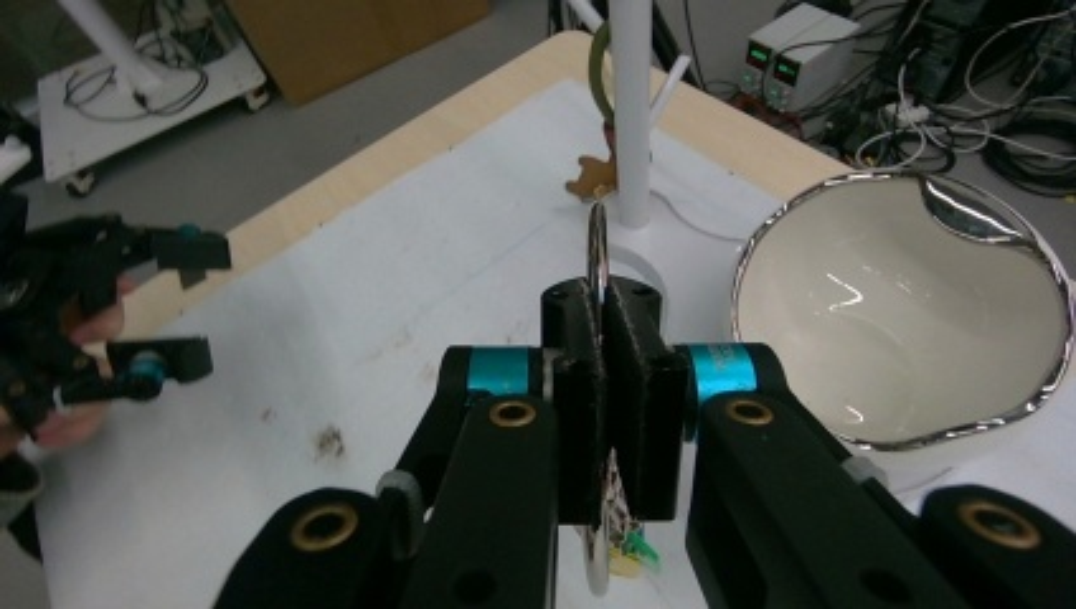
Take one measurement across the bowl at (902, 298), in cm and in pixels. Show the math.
Real span ~ 12.5 cm
Edges: (797, 198), (1022, 418)
Span in pixels = sqrt((1022 - 797)**2 + (418 - 198)**2) = 315 px
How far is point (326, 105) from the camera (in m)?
1.745
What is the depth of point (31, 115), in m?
1.912
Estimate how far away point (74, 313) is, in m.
0.295
